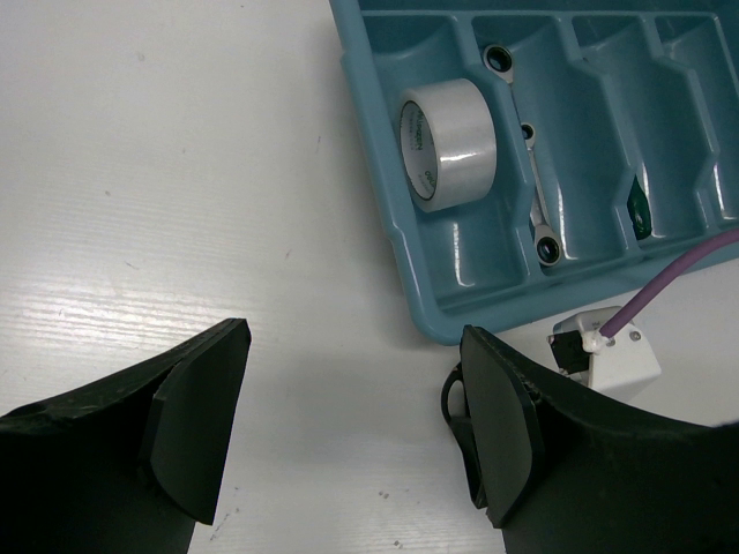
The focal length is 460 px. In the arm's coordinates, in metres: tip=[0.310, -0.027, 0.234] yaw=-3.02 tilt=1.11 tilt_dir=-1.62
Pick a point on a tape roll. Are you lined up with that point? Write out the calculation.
Tape roll: pixel (447, 132)
Going straight down, the gripper lands at: (266, 354)
Error right in the image: about 0.106 m
Error up in the image: about 0.155 m
Image right, in the arm's axes = (cos(yaw), sin(yaw)) = (cos(-3.02), sin(-3.02)) = (-0.993, -0.121)
Image up, in the arm's axes = (-sin(yaw), cos(yaw)) = (0.121, -0.993)
Move = error right * image right + error up * image up = 0.106 * (-0.993, -0.121) + 0.155 * (0.121, -0.993) = (-0.087, -0.167) m
New position = tip + move = (0.310, -0.027) + (-0.087, -0.167) = (0.223, -0.194) m
Distance to move = sqrt((-0.087)^2 + (-0.167)^2) = 0.188 m
Lined up (within 0.02 m)? 0.188 >= 0.02, so no
